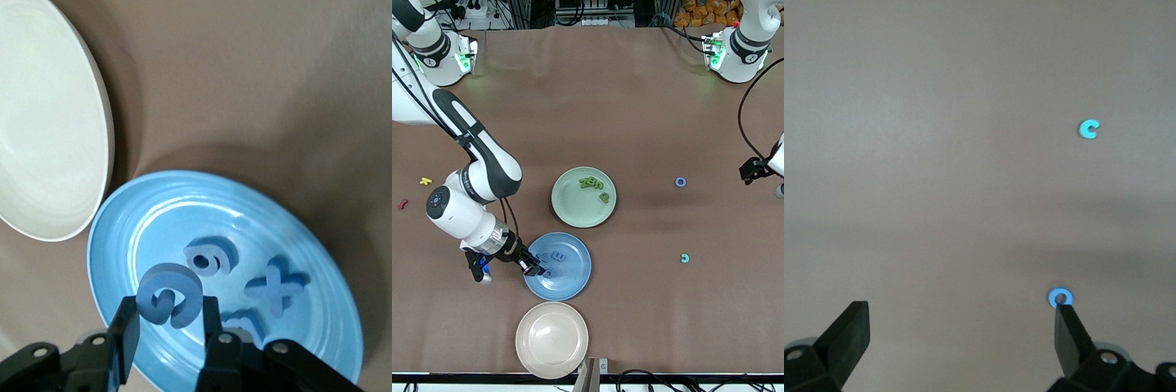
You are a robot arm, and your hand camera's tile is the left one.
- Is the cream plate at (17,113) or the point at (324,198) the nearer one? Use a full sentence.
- In this photo, of the cream plate at (17,113) and the point at (324,198), the one closer to the camera is the point at (324,198).
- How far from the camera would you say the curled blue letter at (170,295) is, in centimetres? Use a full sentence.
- From the viewpoint of this photo, the curled blue letter at (170,295) is 15.4 cm away.
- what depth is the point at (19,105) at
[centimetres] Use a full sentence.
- Seen from the camera, the point at (19,105) lies at a depth of 26.5 cm.
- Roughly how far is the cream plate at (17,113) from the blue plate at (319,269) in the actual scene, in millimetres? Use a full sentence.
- The straight-line distance between the cream plate at (17,113) and the blue plate at (319,269) is 267 mm.
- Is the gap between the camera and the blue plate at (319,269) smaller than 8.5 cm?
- no
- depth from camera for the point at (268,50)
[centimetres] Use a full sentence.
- Relative to the camera, the point at (268,50) sits at a depth of 16.6 cm.
